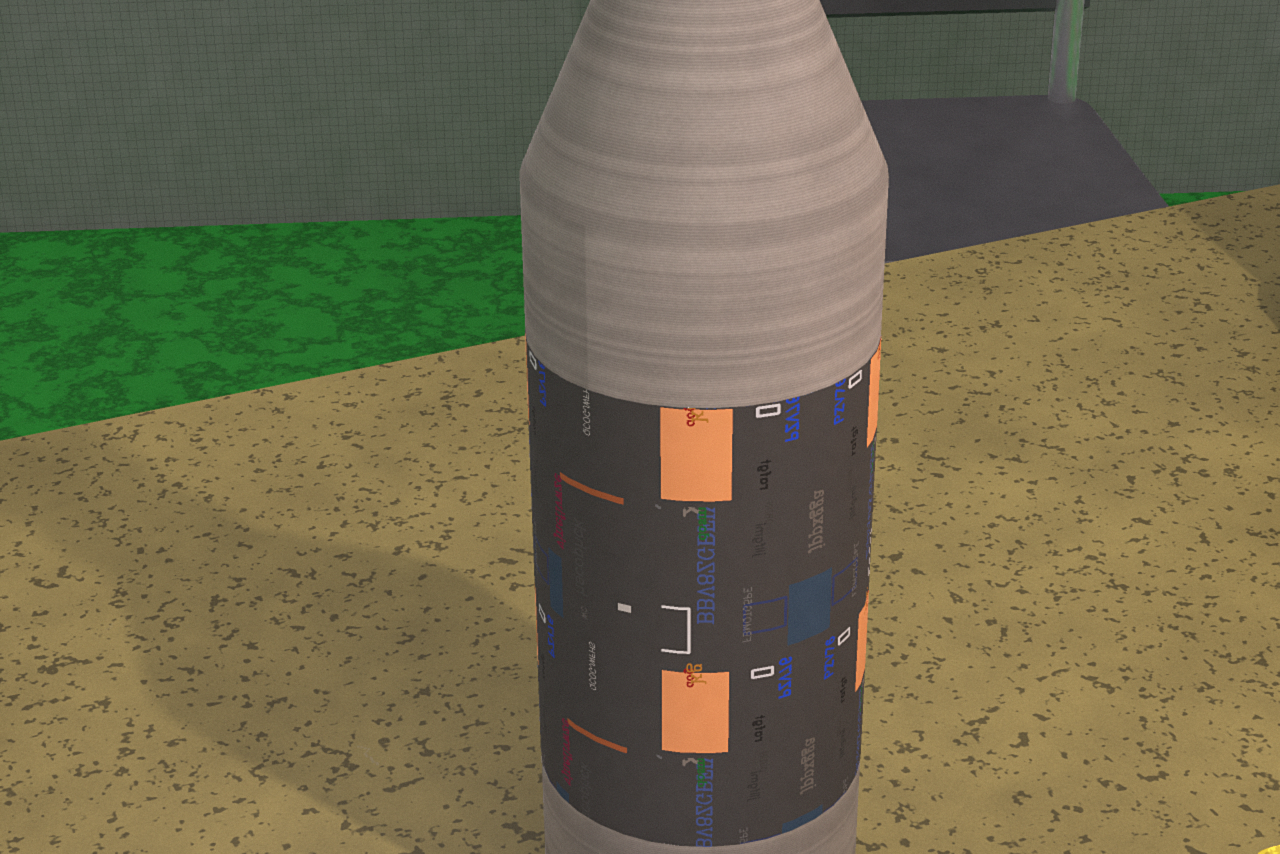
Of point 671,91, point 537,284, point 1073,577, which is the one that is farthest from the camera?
point 1073,577

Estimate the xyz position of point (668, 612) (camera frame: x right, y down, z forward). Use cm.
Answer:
(0.6, 3.9, 44.3)

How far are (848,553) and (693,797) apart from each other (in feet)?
0.21

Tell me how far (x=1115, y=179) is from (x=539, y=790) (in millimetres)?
1508

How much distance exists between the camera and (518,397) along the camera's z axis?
2.473 feet

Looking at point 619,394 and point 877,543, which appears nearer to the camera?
point 619,394

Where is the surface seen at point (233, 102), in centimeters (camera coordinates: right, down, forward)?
(-57.6, -45.9, 299.2)

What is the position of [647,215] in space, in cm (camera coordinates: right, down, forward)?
(0.1, -4.0, 40.4)

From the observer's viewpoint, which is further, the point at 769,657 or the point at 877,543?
the point at 877,543

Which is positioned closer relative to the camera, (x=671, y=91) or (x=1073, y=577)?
(x=671, y=91)

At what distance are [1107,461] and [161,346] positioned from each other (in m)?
2.16

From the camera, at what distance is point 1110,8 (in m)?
3.01

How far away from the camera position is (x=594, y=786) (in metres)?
0.47

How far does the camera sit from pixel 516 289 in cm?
286.6

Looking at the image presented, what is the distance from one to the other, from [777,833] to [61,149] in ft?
8.91

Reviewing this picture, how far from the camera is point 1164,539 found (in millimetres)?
663

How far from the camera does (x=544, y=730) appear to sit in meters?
0.49

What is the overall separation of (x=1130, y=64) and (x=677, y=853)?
9.011ft

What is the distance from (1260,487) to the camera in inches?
27.23

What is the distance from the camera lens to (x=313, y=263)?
2.95 meters

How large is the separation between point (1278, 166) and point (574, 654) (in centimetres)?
288.5

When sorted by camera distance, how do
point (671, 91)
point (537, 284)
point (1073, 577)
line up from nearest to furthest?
1. point (671, 91)
2. point (537, 284)
3. point (1073, 577)

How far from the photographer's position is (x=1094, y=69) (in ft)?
10.02
